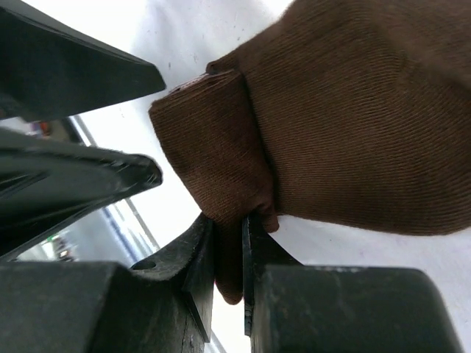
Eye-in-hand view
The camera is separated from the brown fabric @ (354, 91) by 9.2 centimetres.
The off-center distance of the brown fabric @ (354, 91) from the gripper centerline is 4.1 centimetres right.
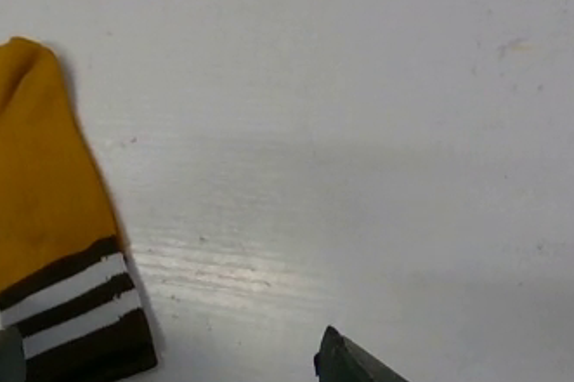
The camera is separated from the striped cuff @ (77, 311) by 34.4 centimetres.
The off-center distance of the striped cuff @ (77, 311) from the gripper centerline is 5.4 centimetres left.
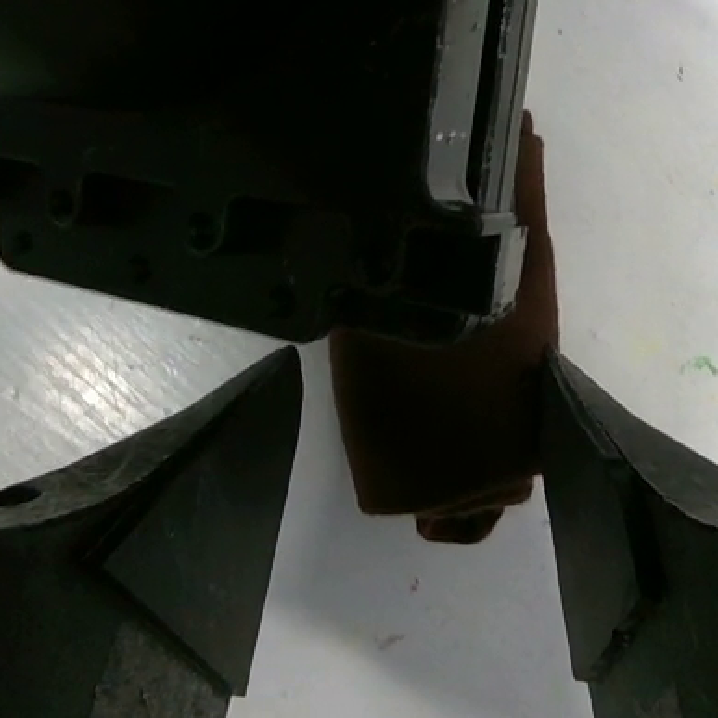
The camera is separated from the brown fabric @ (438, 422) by 14.8 centimetres.
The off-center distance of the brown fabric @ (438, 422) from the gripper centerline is 0.4 centimetres right.
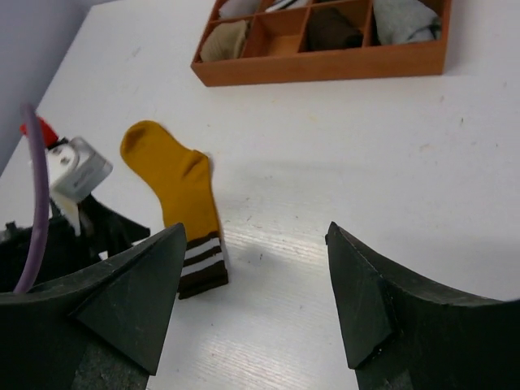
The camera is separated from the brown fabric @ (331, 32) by 40.0 centimetres.
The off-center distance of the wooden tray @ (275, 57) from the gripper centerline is 1.4 centimetres right.
